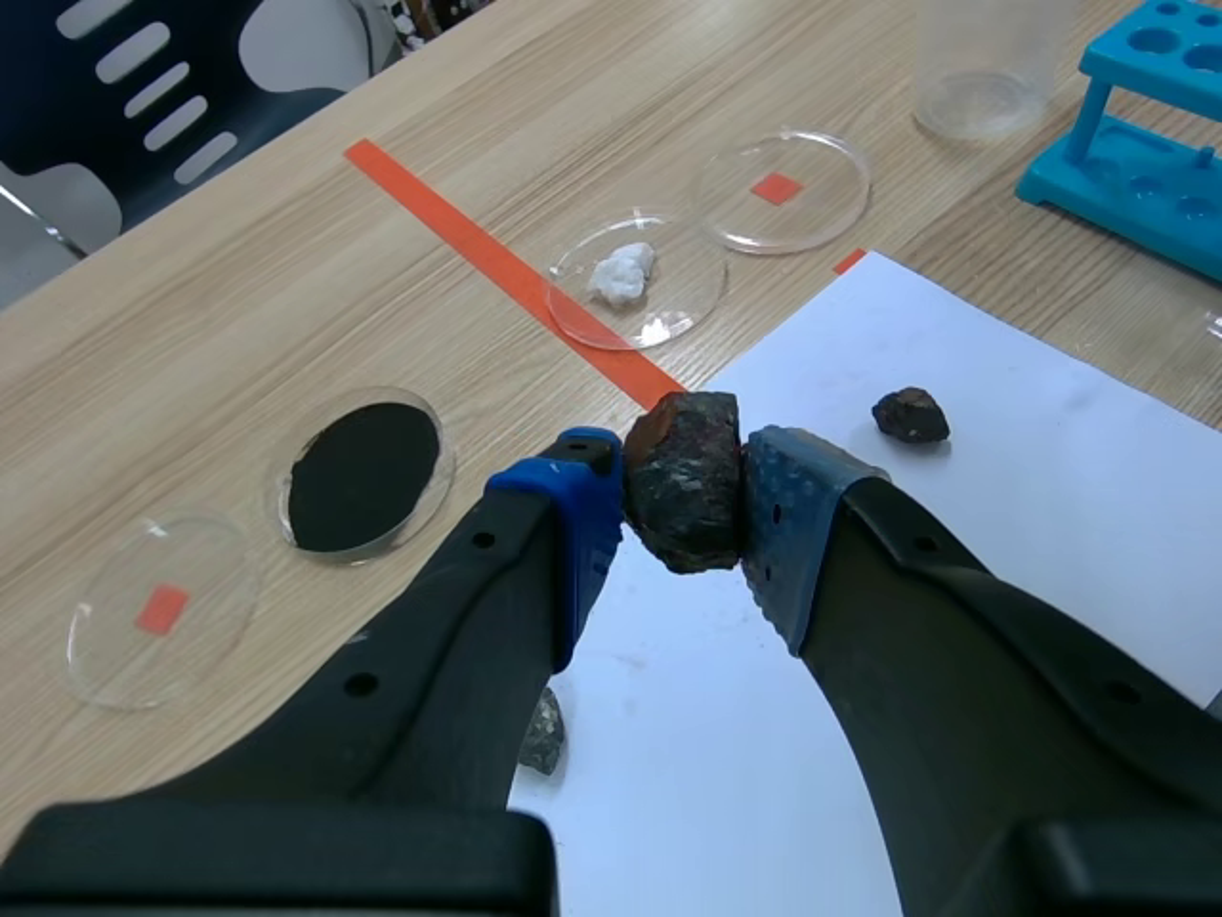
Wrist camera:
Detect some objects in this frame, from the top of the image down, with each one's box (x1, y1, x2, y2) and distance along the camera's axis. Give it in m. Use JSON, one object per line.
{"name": "blue test tube rack", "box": [1018, 0, 1222, 281], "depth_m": 0.322}
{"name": "clear plastic cup", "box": [915, 0, 1077, 139], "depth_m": 0.352}
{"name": "dark blue chair", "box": [0, 0, 342, 231], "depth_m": 0.909}
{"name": "petri dish", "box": [695, 128, 871, 254], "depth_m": 0.389}
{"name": "orange tape strip", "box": [346, 139, 684, 409], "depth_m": 0.344}
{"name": "petri dish", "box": [546, 208, 727, 350], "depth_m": 0.369}
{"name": "white powder clump", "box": [588, 243, 655, 309], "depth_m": 0.360}
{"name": "white paper sheet", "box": [512, 254, 1222, 917], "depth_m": 0.247}
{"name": "petri dish", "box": [267, 388, 456, 564], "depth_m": 0.338}
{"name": "black powder", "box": [286, 403, 441, 552], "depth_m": 0.338}
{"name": "petri dish", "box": [67, 512, 258, 711], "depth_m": 0.330}
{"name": "orange tape strip", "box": [136, 585, 189, 636], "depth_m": 0.328}

